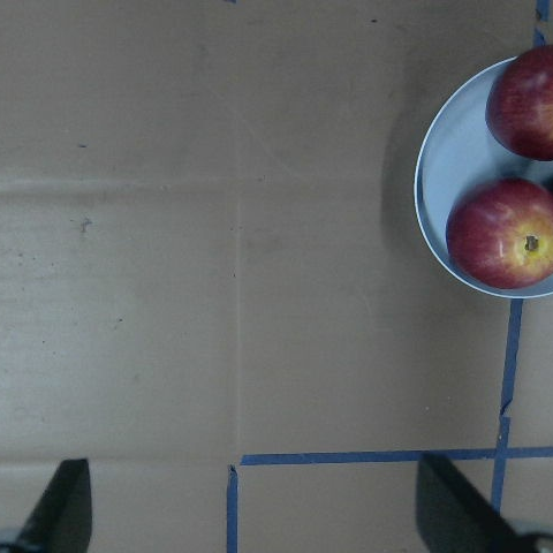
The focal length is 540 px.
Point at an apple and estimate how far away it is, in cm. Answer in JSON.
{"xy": [512, 229], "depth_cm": 36.3}
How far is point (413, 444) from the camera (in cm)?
47.1
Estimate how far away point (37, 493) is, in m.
0.472
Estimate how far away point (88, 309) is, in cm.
44.1
